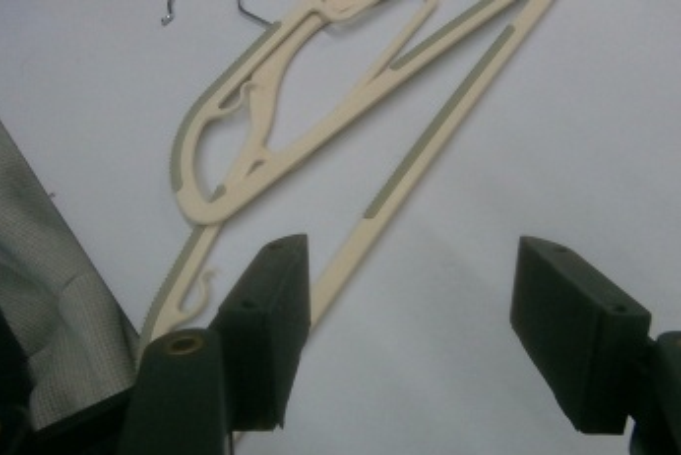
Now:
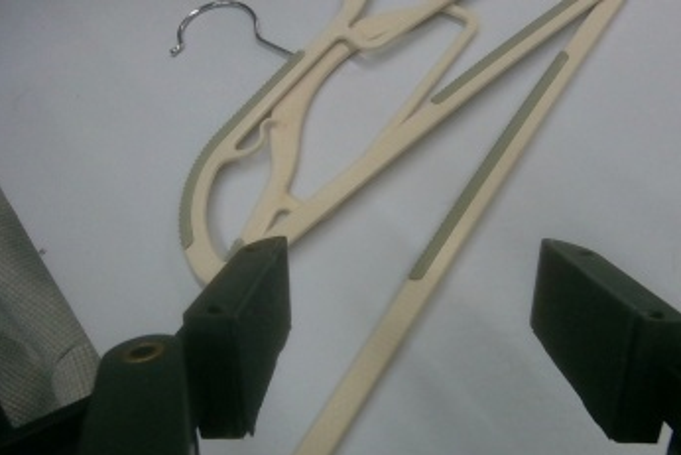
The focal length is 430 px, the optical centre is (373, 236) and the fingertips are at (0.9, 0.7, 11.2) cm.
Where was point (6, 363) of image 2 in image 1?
[16, 293]
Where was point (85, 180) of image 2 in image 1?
[87, 133]
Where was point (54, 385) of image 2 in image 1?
[60, 309]
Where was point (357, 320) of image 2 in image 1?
[319, 251]
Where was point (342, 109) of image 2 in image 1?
[314, 74]
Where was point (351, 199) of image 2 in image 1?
[318, 152]
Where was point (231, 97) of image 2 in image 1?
[215, 62]
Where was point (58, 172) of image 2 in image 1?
[63, 126]
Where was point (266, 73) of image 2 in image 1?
[247, 41]
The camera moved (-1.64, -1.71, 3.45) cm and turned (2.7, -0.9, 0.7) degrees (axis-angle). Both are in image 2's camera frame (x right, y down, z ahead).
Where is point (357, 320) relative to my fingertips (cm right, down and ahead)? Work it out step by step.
In image 1: (319, 251)
Lens distortion: small
With the camera's turn undone = (319, 251) rotated by (-2.7, 0.9, -0.7) degrees = (326, 272)
Shift in y = 272 - 320 = -48 px
Pixels from centre = 272 - 236 = 36 px
Depth = (focal length * move down - pixels from centre * move ahead) / shift = (430 * (-1.71) - 36 * 3.45) / (-48) = (-735.3 - 124.2) / (-48) = -859.5 / (-48) = 17.9 cm
Right of the camera = (x - centre x) * depth / focal length = (357 - 373) * 17.9 / 430 = -0.7 cm
Down from the camera = (y - centre y) * depth / focal length = (320 - 236) * 17.9 / 430 = 3.5 cm
Offset = (right, down, depth) - fingertips = (-0.7, 3.5, 17.9) - (0.9, 0.7, 11.2) = (-1.6, 2.8, 6.7) cm
Between the fingers? no
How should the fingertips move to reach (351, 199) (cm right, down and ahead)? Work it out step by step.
In image 1: (318, 152)
Lens distortion: small
With the camera's turn undone = (318, 152) rotated by (-2.7, 0.9, -0.7) degrees = (324, 174)
Shift in x = 324 - 351 = -27 px
Pixels from centre = 324 - 373 = -49 px
Depth = (focal length * move right - pixels from centre * move ahead) / shift = (430 * (-1.64) - (-49) * 3.45) / (-27) = (-705.2 - (-169.05)) / (-27) = -536.15 / (-27) = 19.9 cm
Right of the camera = (x - centre x) * depth / focal length = (351 - 373) * 19.9 / 430 = -1.0 cm
Down from the camera = (y - centre y) * depth / focal length = (199 - 236) * 19.9 / 430 = -1.7 cm
Offset = (right, down, depth) - fingertips = (-1.0, -1.7, 19.9) - (0.9, 0.7, 11.2) = (-1.9, -2.4, 8.7) cm
Between the fingers? no
